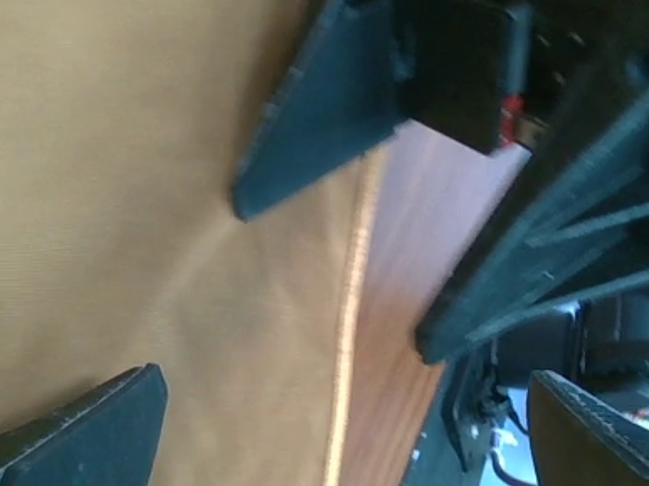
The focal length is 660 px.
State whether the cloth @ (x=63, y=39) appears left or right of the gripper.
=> left
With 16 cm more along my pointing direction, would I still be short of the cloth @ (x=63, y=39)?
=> no
